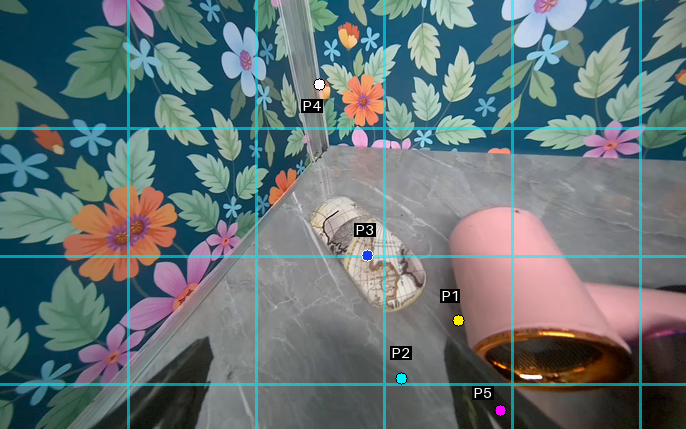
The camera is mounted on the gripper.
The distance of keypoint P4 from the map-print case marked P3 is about 0.394m.
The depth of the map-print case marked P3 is 0.234m.
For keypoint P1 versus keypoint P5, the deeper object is keypoint P1.
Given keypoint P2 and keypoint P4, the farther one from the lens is keypoint P4.
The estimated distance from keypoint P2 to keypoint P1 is 0.069m.
